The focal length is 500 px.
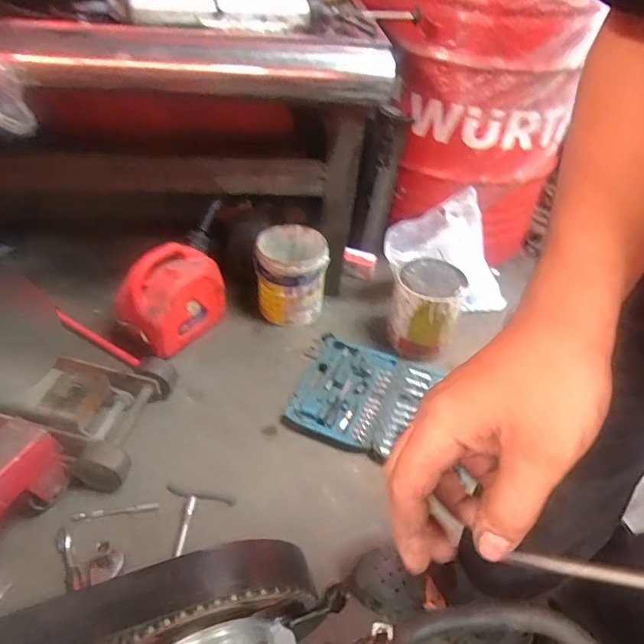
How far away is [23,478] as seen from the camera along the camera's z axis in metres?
0.790

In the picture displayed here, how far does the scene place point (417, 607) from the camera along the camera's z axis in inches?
29.94

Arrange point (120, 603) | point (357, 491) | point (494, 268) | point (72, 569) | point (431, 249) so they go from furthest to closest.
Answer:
1. point (494, 268)
2. point (431, 249)
3. point (357, 491)
4. point (72, 569)
5. point (120, 603)

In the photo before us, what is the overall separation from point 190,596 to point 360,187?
4.429ft

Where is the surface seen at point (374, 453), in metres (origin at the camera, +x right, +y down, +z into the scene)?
(0.107, 0.269, 1.022)

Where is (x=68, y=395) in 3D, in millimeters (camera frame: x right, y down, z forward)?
(-484, 141, 951)

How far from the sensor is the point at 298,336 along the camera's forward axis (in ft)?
4.268

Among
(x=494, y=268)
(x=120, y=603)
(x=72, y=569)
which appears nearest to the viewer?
(x=120, y=603)

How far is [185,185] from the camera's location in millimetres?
1130

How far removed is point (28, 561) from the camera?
0.832 m

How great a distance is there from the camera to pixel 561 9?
1.156m

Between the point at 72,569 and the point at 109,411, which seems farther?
the point at 109,411

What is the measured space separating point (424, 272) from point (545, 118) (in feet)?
1.742

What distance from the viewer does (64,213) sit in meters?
1.293

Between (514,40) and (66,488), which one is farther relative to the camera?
(514,40)

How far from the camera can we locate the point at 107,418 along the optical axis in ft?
3.385

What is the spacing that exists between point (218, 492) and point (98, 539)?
21.3cm

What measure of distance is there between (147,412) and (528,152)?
1.173 m

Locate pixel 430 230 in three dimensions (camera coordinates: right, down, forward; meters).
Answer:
(0.289, -0.244, 1.331)

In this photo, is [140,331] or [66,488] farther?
[140,331]

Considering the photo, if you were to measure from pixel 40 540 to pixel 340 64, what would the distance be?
1.020m

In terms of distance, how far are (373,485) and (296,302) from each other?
499 mm

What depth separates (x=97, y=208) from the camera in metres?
1.274
